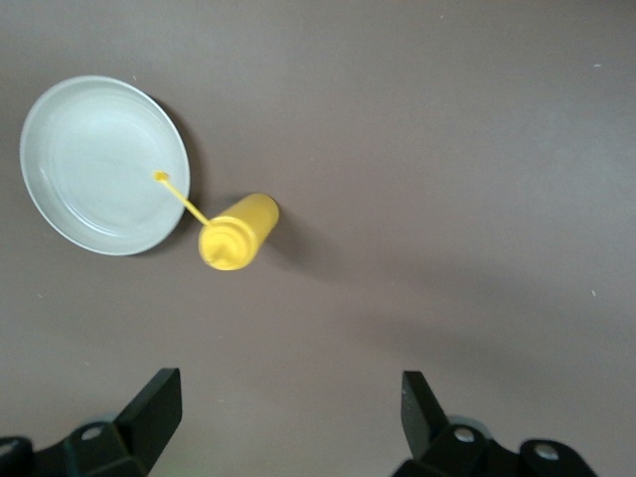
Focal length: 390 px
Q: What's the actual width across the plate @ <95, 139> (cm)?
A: Approximately 20.0cm
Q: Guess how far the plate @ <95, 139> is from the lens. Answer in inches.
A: Approximately 17.5in
